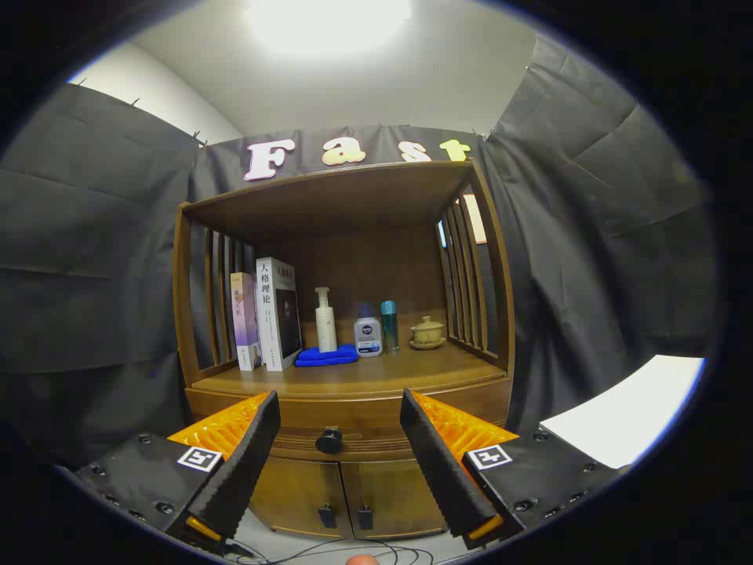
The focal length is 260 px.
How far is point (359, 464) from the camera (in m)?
0.33
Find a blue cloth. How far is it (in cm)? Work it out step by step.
Position in the image: (312, 358)
Edge pixels: (297, 358), (356, 353)
Apparent span = √((356 − 297)² + (358 − 353)²) = 59 px
Actual span ≈ 13.4 cm
Depth = focal length × actual span ÷ apparent span = 260 × 13.4 ÷ 59 = 59.1 cm
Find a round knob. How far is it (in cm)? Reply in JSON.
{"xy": [329, 442], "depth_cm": 30.2}
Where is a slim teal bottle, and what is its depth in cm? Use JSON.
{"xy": [389, 318], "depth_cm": 61.2}
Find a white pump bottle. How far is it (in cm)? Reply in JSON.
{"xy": [323, 312], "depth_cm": 62.9}
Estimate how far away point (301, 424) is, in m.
0.34
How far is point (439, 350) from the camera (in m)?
0.58
